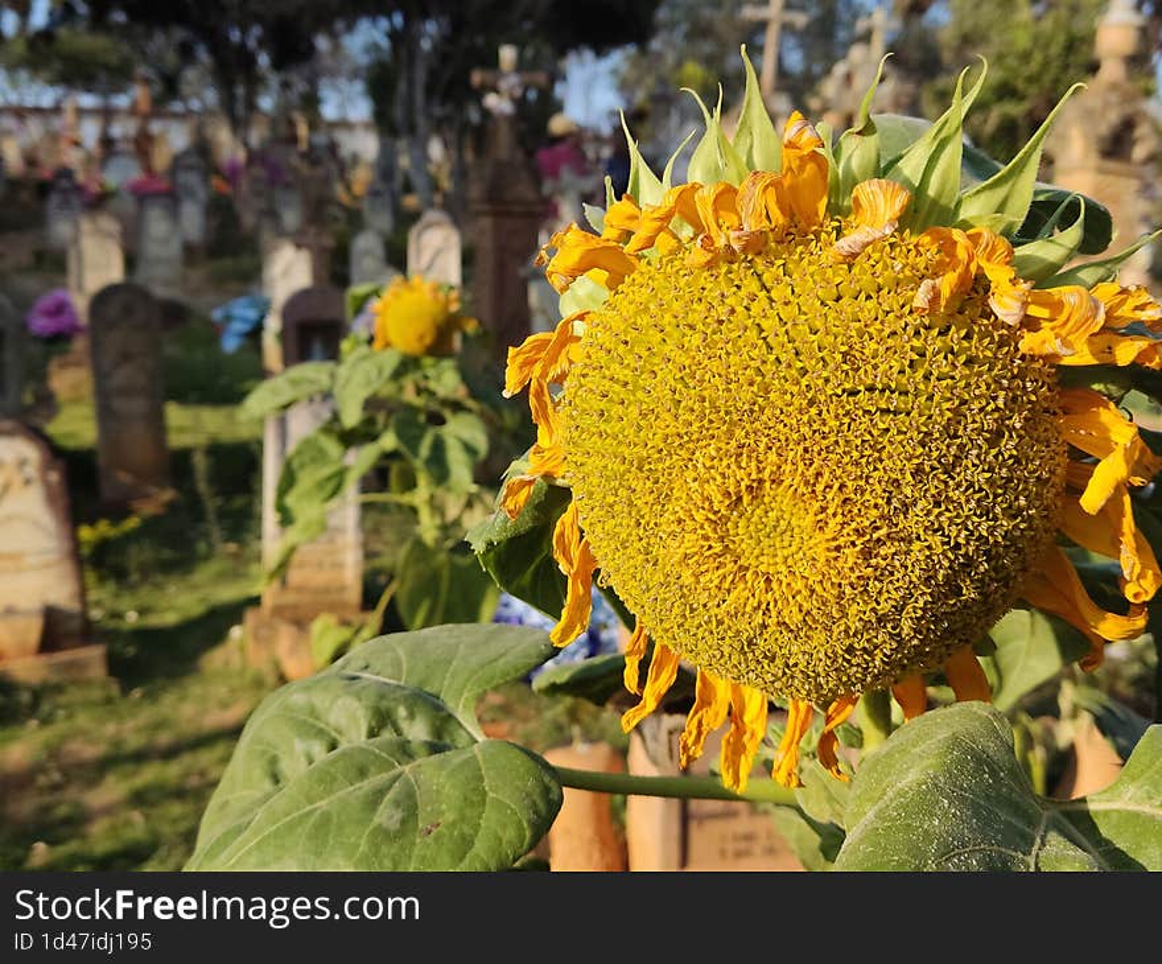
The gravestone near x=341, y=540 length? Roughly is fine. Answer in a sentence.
From one end to the other, the gravestone near x=341, y=540 is roughly 3 feet.
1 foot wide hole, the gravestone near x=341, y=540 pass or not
yes
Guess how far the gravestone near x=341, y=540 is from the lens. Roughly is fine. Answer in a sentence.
The camera is separated from the gravestone near x=341, y=540 by 16 feet.
